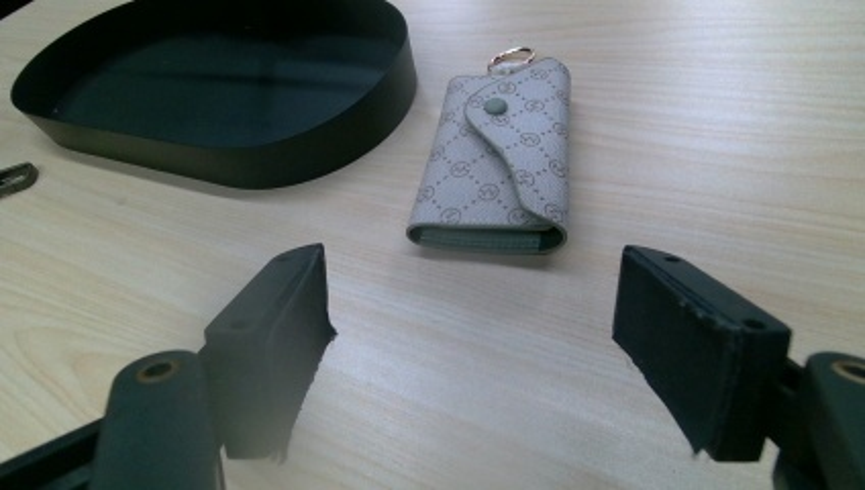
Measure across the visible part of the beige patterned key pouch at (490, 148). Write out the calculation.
Physical size ≈ 5.9 cm
Opposite edges: (433, 145), (565, 154)
Size in pixels = √((565 - 433)² + (154 - 145)²) = 132 px
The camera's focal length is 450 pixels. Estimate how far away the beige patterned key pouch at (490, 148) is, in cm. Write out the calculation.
Distance from the camera = focal length · physical size / size in pixels = 450 · 5.9 / 132 = 20.1 cm
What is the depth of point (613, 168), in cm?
20.5
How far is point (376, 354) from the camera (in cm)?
16.9
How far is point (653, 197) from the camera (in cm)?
19.1
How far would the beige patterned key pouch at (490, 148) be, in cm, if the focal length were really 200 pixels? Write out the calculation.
Distance from the camera = focal length · physical size / size in pixels = 200 · 5.9 / 132 = 8.9 cm
